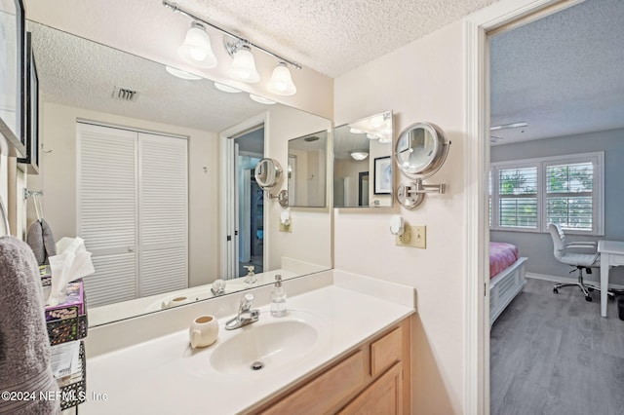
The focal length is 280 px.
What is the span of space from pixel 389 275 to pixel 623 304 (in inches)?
136

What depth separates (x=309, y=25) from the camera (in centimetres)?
130

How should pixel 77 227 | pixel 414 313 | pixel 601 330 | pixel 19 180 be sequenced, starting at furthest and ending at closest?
1. pixel 601 330
2. pixel 414 313
3. pixel 77 227
4. pixel 19 180

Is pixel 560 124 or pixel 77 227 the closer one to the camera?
pixel 77 227

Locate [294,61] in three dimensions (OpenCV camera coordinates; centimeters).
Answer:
(-10, -84, 158)

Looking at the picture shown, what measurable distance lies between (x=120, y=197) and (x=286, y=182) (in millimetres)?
841

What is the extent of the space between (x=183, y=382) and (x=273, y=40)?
59.4 inches

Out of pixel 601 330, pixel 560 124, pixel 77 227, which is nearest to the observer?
pixel 77 227

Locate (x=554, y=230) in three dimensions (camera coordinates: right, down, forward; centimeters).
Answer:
(347, 33, 394)

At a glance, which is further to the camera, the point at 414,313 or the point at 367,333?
the point at 414,313

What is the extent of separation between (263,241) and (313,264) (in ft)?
1.24

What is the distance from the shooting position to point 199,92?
1.26 metres

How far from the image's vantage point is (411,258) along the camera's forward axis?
4.69 feet

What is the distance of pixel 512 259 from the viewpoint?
11.9ft

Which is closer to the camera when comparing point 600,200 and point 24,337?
point 24,337

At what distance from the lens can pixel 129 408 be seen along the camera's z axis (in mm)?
721

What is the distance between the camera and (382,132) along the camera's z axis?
60.4 inches

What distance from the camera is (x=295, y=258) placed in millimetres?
1679

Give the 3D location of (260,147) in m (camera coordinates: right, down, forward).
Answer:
(-0.28, -0.33, 1.52)

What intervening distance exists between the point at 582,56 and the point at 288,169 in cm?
225

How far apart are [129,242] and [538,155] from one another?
19.2 ft

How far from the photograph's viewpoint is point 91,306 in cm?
102

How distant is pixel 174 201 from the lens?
1221 mm
